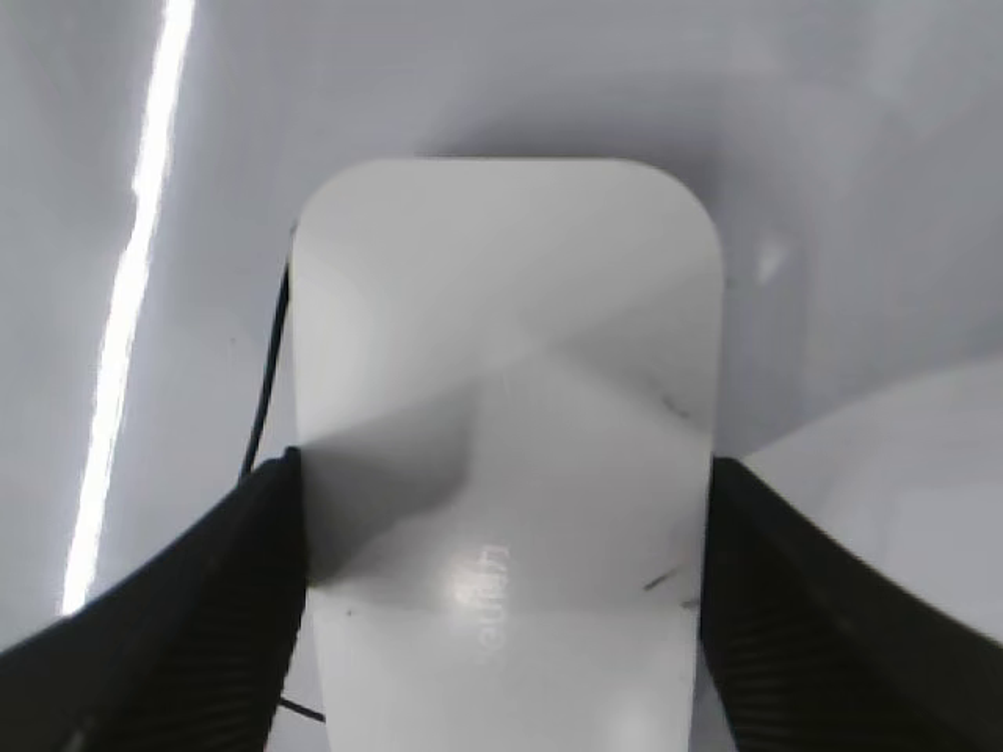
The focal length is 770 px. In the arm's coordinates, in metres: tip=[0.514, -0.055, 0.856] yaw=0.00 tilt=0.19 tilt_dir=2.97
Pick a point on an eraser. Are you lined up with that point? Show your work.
Eraser: pixel (502, 455)
Spot straight below the gripper: (497, 508)
Error right in the picture ≈ 0.002 m
Error up in the picture ≈ 0.015 m
Picture right, in the arm's axes = (cos(yaw), sin(yaw)) = (cos(0.00), sin(0.00)) = (1.000, 0.000)
Picture up, in the arm's axes = (-sin(yaw), cos(yaw)) = (0.000, 1.000)
Move = error right × picture right + error up × picture up = 0.002 × (1.000, 0.000) + 0.015 × (0.000, 1.000) = (0.002, 0.015) m
Target = tip + move = (0.514, -0.055) + (0.002, 0.015) = (0.516, -0.040) m
Length of the move = √(0.002² + 0.015²) = 0.015 m
Lined up (within 0.02 m)? 0.015 < 0.02, so yes
